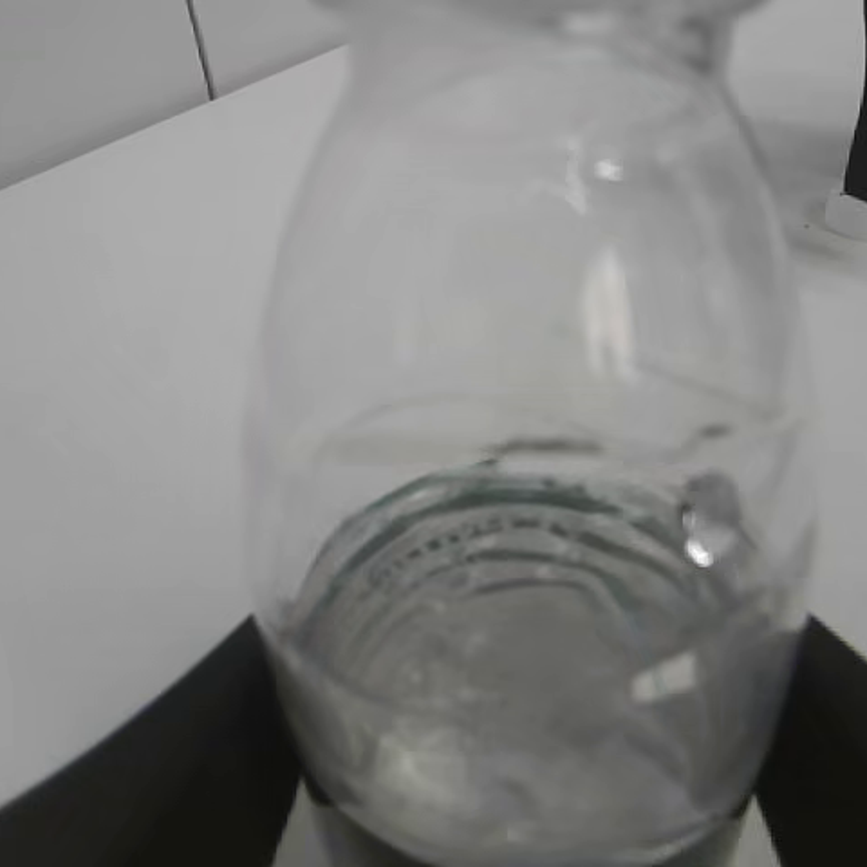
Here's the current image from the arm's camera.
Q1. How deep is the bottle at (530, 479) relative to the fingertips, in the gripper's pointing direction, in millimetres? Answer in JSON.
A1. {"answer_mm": 116}

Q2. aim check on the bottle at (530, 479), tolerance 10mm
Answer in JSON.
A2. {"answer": false}

